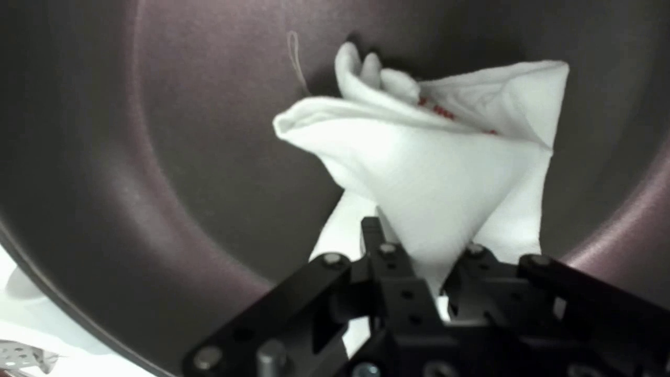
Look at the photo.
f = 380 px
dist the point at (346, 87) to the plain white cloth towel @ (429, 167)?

4.5 cm.

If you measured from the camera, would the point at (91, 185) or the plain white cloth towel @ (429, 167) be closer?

The plain white cloth towel @ (429, 167).

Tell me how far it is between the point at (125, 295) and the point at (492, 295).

16.0 cm.

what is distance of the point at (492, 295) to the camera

10.1 cm.

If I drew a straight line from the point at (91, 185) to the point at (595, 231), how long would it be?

24.0 cm.

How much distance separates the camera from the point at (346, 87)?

15.0 cm.

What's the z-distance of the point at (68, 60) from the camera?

14.7 cm.

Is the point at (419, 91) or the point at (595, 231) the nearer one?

The point at (419, 91).

